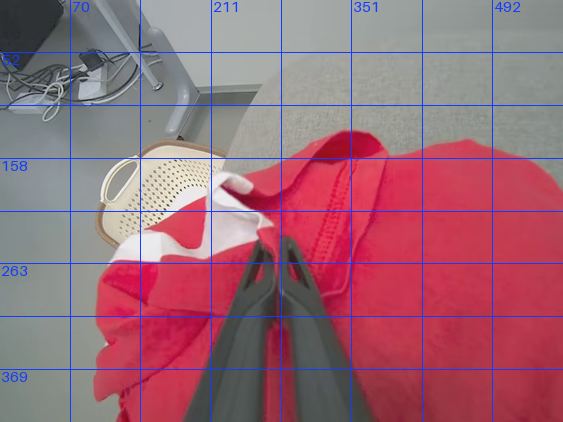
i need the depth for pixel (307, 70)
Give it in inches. 10.8in.
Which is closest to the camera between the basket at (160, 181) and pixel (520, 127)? Pixel (520, 127).
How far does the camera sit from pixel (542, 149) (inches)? 6.5in.
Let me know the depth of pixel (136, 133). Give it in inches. 36.0in.
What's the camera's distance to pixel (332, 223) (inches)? 4.7in.
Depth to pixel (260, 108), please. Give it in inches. 10.5in.
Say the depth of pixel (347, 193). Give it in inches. 5.0in.
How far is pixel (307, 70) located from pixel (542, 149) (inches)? 7.7in.
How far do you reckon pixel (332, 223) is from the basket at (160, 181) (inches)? 23.8in.
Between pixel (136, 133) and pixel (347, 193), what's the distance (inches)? 37.7in.
